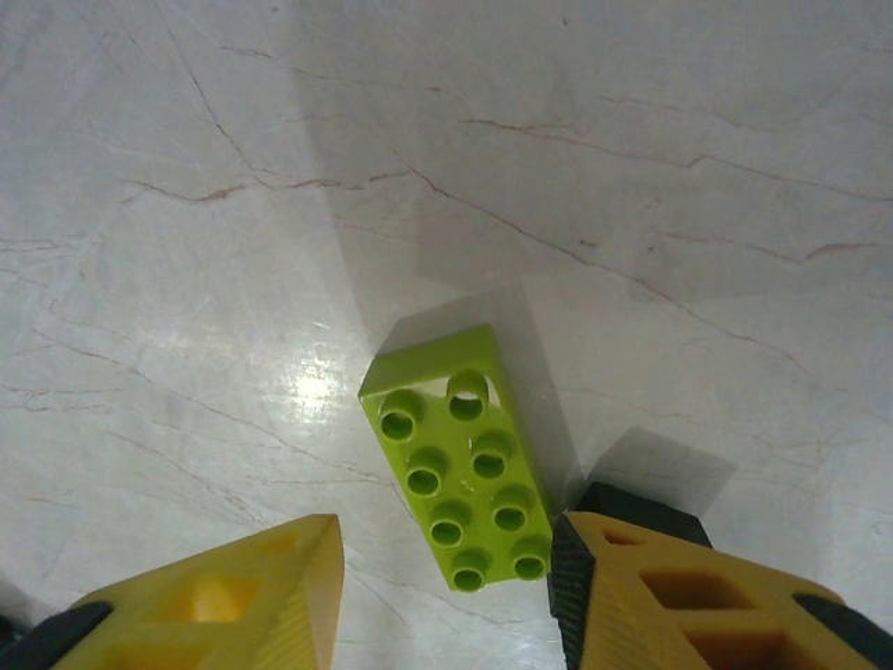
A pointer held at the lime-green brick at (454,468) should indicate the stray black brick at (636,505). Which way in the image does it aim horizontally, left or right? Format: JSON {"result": "right"}
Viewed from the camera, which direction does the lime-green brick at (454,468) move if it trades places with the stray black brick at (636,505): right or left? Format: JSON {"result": "right"}
